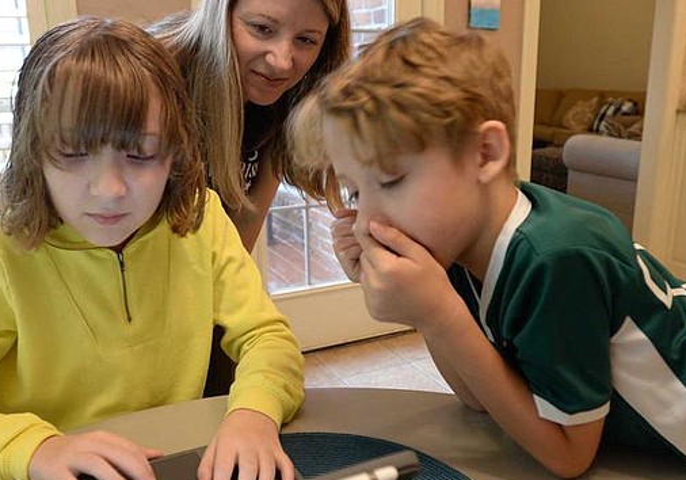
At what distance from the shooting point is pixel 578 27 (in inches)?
255

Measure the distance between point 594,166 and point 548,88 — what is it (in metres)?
2.46

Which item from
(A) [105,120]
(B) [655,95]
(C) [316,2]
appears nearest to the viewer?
(A) [105,120]

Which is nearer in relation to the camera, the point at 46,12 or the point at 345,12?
the point at 345,12

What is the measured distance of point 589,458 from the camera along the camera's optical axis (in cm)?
73

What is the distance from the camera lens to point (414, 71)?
749 mm

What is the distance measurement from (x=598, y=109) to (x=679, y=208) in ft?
7.69

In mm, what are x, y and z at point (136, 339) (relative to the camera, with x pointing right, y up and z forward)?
(-273, -133, 1003)

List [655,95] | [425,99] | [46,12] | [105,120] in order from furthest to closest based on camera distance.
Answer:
[655,95], [46,12], [105,120], [425,99]

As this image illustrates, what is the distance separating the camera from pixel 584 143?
4.46m

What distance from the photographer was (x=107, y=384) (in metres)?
0.98

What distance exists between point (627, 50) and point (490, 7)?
12.6ft

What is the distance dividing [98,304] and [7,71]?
1.40 m

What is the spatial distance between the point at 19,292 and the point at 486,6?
7.41ft

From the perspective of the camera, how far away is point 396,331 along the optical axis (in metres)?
3.02

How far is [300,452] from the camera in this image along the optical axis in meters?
0.80

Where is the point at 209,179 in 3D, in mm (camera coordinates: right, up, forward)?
(-239, 108, 1369)

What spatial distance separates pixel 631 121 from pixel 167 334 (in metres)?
4.75

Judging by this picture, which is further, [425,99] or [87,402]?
[87,402]

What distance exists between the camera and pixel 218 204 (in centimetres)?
117

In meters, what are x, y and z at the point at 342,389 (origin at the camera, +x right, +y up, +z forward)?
(0.00, -0.20, 1.00)

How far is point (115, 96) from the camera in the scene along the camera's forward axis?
864 mm

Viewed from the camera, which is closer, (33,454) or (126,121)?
(33,454)
